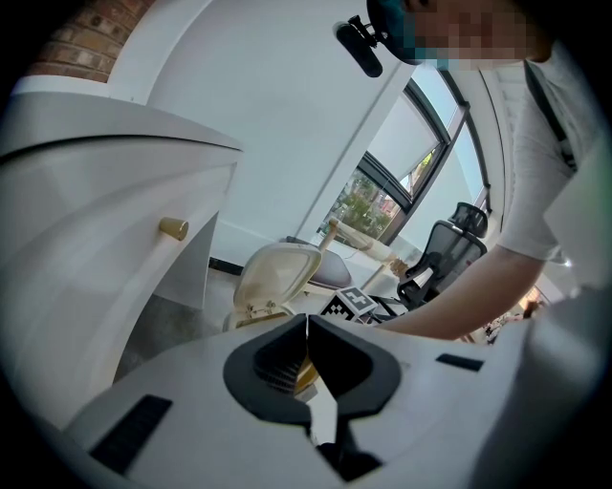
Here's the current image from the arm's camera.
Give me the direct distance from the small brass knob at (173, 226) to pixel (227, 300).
75.5 centimetres.
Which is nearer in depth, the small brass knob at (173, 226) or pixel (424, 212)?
The small brass knob at (173, 226).
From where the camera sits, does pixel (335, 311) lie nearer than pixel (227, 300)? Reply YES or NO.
YES.
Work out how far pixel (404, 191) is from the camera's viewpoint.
114.9 centimetres.
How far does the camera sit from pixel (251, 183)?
65.5 centimetres.
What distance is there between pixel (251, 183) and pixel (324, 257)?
55.4 centimetres.
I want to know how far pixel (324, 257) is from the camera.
81.3 centimetres.
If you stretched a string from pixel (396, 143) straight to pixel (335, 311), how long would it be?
148.9 centimetres.
